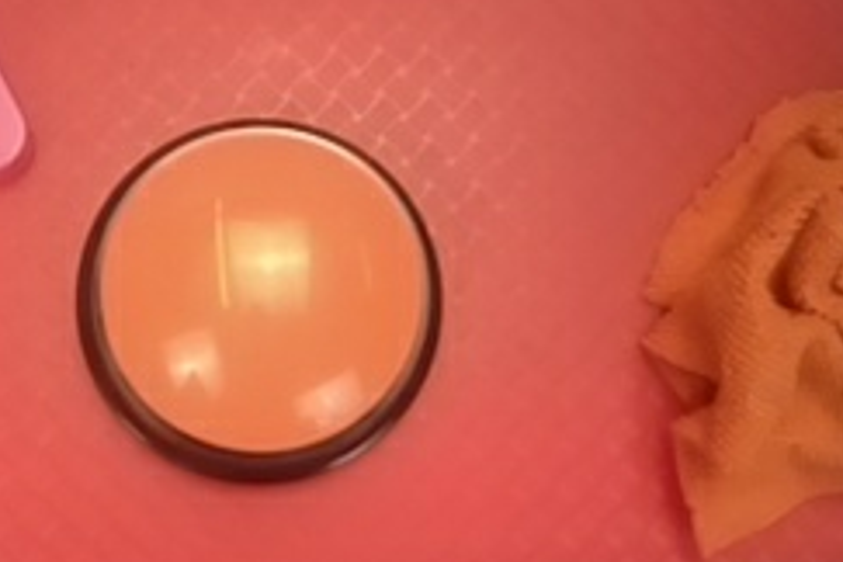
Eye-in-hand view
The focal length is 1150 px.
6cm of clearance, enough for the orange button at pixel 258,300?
Nope.
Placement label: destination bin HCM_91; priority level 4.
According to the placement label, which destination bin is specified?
Bin HCM_91
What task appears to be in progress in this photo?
No task is clearly in progress, although the view may precede an interaction with the round, button-like object.
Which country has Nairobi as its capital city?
Nairobi is the capital city of Kenya.
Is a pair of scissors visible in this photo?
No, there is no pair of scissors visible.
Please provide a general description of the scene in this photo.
A glossy, round orange dome with a dark rim rests on a reddish surface, with light reflecting from it. A crumpled orange cloth lies at the right edge, and part of a pink object with a rounded corner is visible at the left edge.
